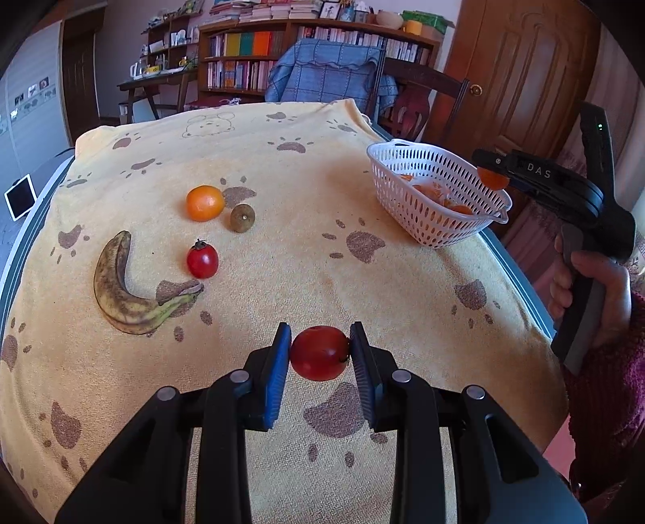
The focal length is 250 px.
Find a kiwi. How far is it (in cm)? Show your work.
Location: (242, 218)
Edges: (229, 218), (255, 218)
Apparent size = 255 - 229 = 26 px
True size ≈ 2.5 cm
Depth = focal length · true size / apparent size = 250 · 2.5 / 26 = 24.0 cm
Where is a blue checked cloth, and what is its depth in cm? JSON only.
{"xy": [327, 77], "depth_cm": 93.6}
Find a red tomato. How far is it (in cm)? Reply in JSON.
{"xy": [319, 353], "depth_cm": 10.6}
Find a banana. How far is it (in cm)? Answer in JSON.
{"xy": [121, 290], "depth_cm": 15.3}
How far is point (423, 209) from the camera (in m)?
0.22
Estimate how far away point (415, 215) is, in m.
0.23
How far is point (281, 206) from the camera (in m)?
0.28
